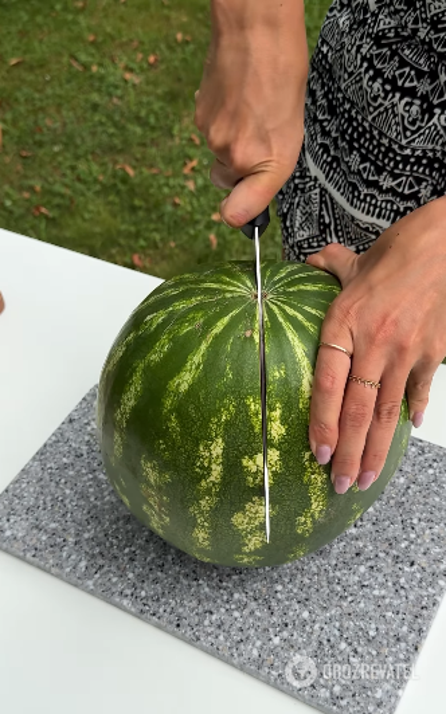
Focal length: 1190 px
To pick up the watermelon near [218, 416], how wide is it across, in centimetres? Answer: 18.6 centimetres or so.
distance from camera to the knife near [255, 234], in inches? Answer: Its depth is about 29.9 inches.
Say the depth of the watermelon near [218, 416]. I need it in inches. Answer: Approximately 27.6 inches.
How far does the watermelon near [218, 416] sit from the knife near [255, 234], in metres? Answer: I get 0.130 metres.
